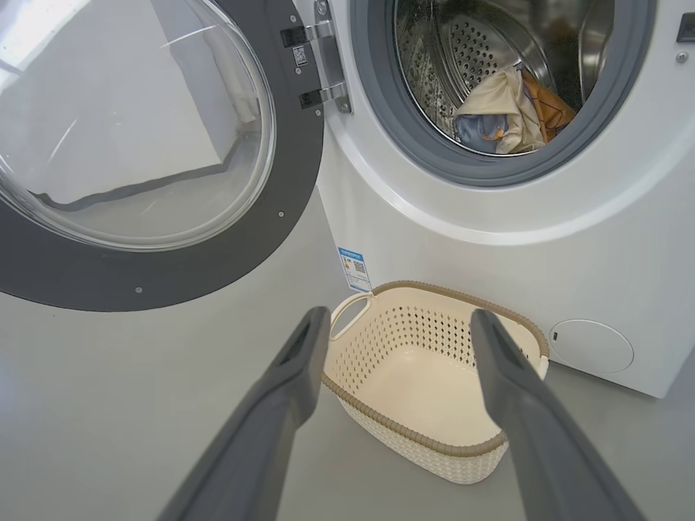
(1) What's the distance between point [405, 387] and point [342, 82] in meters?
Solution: 0.462m
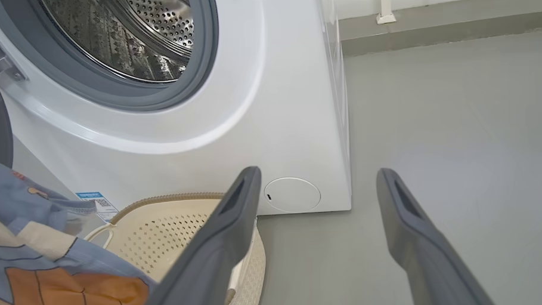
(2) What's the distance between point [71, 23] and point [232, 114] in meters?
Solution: 0.326m
